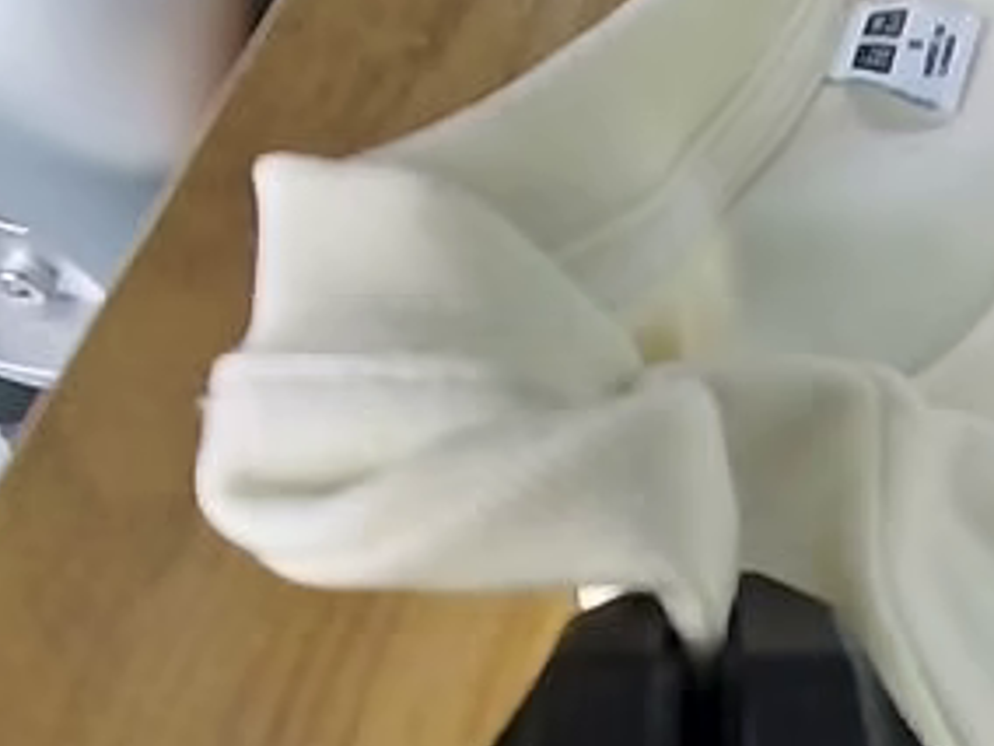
Judging by eye, the small white label is 157mm from the camera.
The true width of the small white label is 19mm.
